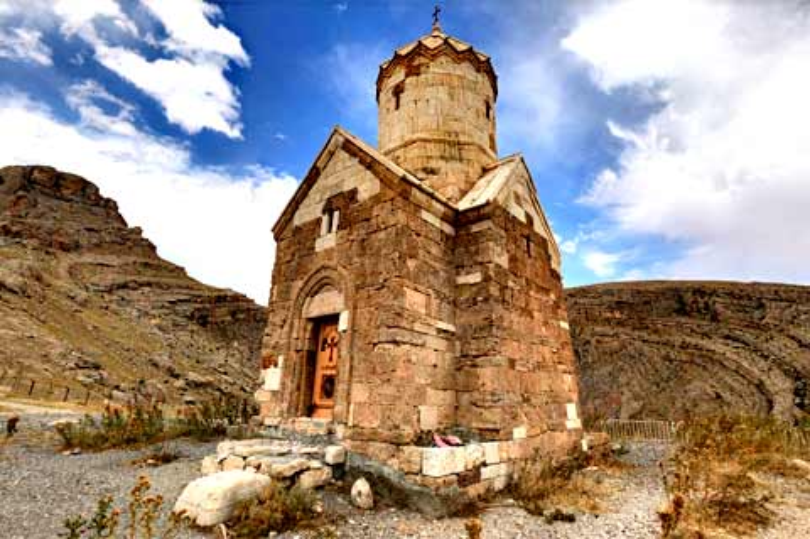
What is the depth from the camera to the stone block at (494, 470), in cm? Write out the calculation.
Opposite edges: (480, 473), (508, 469)
Actual size across the line of sight ≈ 37.6 cm
Size in the image = √((508 − 480)² + (473 − 469)²) = 28 px
Focal length ≈ 420 px
Depth = focal length × actual size ÷ size in the image = 420 × 37.6 ÷ 28 = 564.0 cm
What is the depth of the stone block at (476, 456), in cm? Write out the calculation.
Opposite edges: (471, 443), (471, 468)
Actual size across the line of sight ≈ 32.4 cm
Size in the image = 468 − 443 = 25 px
Depth = focal length × actual size ÷ size in the image = 420 × 32.4 ÷ 25 = 544.3 cm
